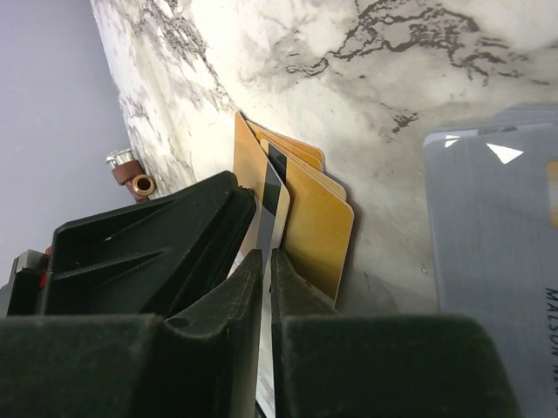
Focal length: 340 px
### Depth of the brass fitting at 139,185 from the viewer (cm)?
That's 41.2 centimetres.

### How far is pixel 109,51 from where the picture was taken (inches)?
About 15.9 inches.

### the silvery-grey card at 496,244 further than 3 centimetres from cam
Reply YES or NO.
YES

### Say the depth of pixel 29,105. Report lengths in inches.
Roughly 18.3 inches.

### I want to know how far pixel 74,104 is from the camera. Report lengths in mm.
Pixel 74,104 sits about 492 millimetres away.

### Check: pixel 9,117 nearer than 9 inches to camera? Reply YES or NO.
NO

